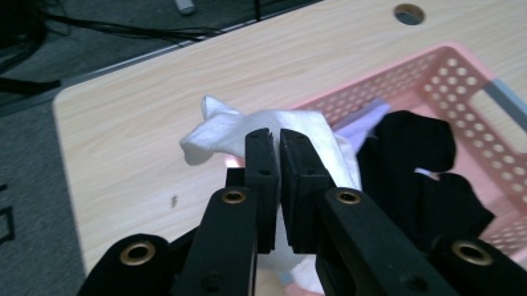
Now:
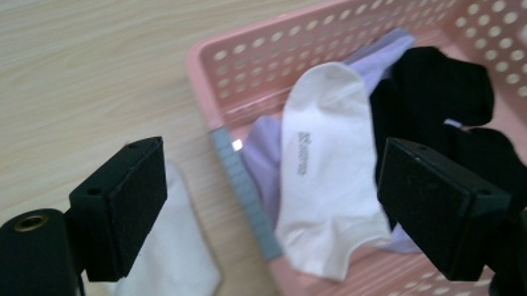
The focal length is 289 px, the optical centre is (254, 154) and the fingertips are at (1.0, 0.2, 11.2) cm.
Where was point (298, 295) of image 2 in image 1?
out of view
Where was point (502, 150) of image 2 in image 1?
[462, 192]
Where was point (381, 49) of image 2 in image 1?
[364, 116]
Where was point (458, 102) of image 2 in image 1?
[426, 154]
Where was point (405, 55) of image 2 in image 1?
[384, 118]
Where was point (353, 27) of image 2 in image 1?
[341, 102]
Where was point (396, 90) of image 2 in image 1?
[376, 148]
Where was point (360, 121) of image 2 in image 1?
[350, 173]
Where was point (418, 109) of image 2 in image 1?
[393, 163]
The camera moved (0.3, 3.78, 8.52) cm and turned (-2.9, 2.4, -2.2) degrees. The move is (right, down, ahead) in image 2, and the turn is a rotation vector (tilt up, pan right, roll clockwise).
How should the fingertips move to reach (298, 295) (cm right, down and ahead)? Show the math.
Match in image 1: out of view, so can't triangulate
Depth by eye: about 14.1 cm
Right of the camera = (x - centre x) * depth / focal length = (298 - 254) * 14.1 / 289 = 2.1 cm
Down from the camera = (y - centre y) * depth / focal length = (295 - 154) * 14.1 / 289 = 6.9 cm
Offset = (right, down, depth) - fingertips = (2.1, 6.9, 14.1) - (1.0, 0.2, 11.2) = (1.1, 6.7, 2.9) cm
Between the fingers? no
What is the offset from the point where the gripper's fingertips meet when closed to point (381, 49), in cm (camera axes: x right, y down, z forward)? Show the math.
Match in image 1: (364, 116)
Lens distortion: small
Without the rotation = (364, 116) rotated by (2.9, -2.4, 2.2) degrees = (353, 106)
Shift in y = 106 - 49 = 57 px
Pixels from centre = 106 - 154 = -48 px
Depth = (focal length * move down - pixels from centre * move ahead) / shift = (289 * 3.78 - (-48) * 8.52) / 57 = (1092.42 - (-408.96)) / 57 = 1501.38 / 57 = 26.3 cm
Right of the camera = (x - centre x) * depth / focal length = (381 - 254) * 26.3 / 289 = 11.6 cm
Down from the camera = (y - centre y) * depth / focal length = (49 - 154) * 26.3 / 289 = -9.6 cm
Offset = (right, down, depth) - fingertips = (11.6, -9.6, 26.3) - (1.0, 0.2, 11.2) = (10.6, -9.8, 15.1) cm
Between the fingers? no
